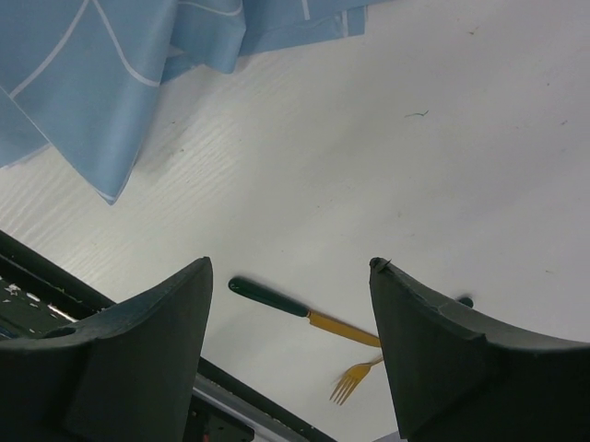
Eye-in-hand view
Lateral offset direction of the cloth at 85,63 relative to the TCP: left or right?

Left, as far as I can tell.

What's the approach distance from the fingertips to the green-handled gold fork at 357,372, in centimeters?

Something like 4 cm.

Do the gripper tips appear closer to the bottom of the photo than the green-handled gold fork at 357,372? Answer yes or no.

No.

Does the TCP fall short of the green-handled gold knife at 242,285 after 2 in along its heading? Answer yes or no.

yes

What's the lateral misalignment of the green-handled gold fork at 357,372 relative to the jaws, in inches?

Probably 3 in right.

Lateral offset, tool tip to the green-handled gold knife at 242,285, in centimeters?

That's 4 cm left.

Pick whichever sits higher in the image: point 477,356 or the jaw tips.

In the image, the jaw tips appear higher than point 477,356.

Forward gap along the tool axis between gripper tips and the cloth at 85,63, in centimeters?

Around 10 cm forward.

